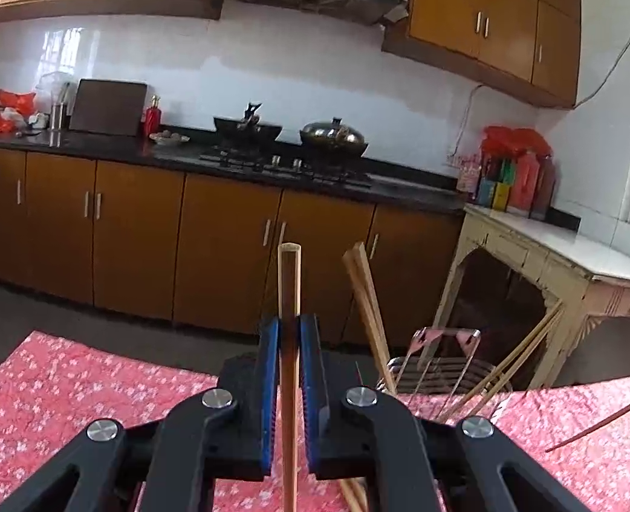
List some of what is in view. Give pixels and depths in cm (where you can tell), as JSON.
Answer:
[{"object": "wire holder", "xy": [443, 371]}, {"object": "tabletop", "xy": [49, 382], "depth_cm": 33.8}, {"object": "chopstick", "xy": [289, 297]}]

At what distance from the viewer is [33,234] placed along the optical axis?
1285mm

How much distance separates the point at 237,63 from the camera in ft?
5.493

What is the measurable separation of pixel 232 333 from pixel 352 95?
4.316ft

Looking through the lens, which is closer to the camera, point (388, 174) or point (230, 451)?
point (230, 451)

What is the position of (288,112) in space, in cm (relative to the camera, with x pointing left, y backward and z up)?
(13.1, -179.3, 72.5)

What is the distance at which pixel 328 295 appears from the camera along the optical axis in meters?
1.550

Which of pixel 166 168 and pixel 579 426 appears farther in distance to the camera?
pixel 166 168

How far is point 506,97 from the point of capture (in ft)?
6.237

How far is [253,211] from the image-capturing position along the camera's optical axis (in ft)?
4.536

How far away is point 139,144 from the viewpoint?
1496 mm

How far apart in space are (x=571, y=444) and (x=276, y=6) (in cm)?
203.5

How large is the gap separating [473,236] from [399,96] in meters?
0.916

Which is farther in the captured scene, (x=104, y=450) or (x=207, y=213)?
(x=207, y=213)

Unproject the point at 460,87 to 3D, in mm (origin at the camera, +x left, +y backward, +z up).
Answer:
(-842, -1853, 935)

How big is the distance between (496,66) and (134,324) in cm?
206.6

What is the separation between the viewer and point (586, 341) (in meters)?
1.450

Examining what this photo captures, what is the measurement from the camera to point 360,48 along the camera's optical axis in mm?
1723
